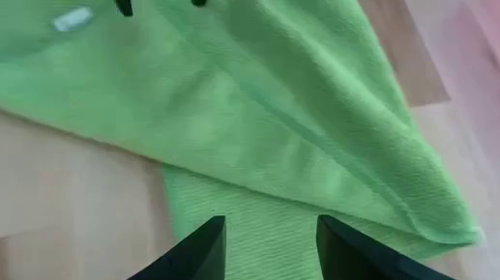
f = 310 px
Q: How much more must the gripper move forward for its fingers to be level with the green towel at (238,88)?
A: Approximately 9 cm.
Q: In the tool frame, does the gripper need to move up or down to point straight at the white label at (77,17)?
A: Up.
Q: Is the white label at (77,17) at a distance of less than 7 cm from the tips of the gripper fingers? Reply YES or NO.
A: NO.
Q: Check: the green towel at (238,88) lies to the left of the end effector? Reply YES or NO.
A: YES.
